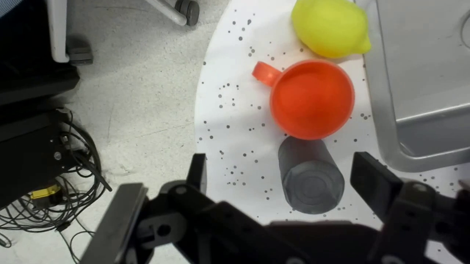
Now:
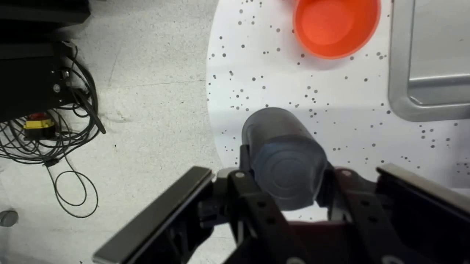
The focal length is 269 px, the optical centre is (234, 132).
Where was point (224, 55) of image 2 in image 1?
[211, 136]
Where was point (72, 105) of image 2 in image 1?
[75, 167]
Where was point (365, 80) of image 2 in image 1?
[355, 140]
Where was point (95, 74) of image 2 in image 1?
[93, 134]
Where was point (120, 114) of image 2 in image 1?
[124, 167]
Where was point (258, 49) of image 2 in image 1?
[243, 126]
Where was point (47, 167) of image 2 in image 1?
[60, 231]
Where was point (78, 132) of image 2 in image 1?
[84, 192]
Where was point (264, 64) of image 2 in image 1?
[251, 139]
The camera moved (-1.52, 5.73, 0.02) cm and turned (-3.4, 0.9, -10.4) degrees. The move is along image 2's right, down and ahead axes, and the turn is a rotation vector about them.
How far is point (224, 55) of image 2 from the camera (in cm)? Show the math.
In image 1: (211, 136)
Lens distortion: small
With the camera's turn undone = (211, 136) rotated by (3.4, -0.9, 10.4) degrees = (208, 115)
Shift in y = 115 - 55 = 60 px
Pixels from centre = 115 - 132 = -17 px
Depth = (focal length × move down - pixels from centre × move ahead) / shift = (269 × 5.73 - (-17) × 0.02) / 60 = (1541.37 - (-0.34)) / 60 = 1541.71 / 60 = 25.7 cm
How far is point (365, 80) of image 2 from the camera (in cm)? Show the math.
In image 1: (355, 140)
Lens distortion: small
With the camera's turn undone = (355, 140) rotated by (3.4, -0.9, 10.4) degrees = (348, 145)
Shift in y = 145 - 80 = 65 px
Pixels from centre = 145 - 132 = 13 px
Depth = (focal length × move down - pixels from centre × move ahead) / shift = (269 × 5.73 - 13 × 0.02) / 65 = (1541.37 - 0.26) / 65 = 1541.11 / 65 = 23.7 cm
